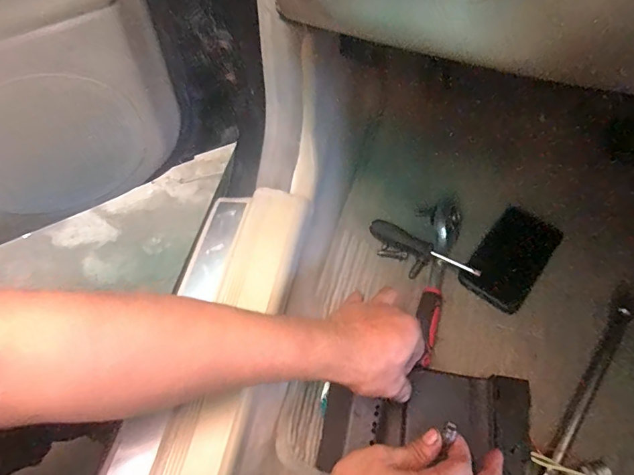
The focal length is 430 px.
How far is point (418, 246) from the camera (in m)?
0.542
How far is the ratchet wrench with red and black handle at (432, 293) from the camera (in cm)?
53.3
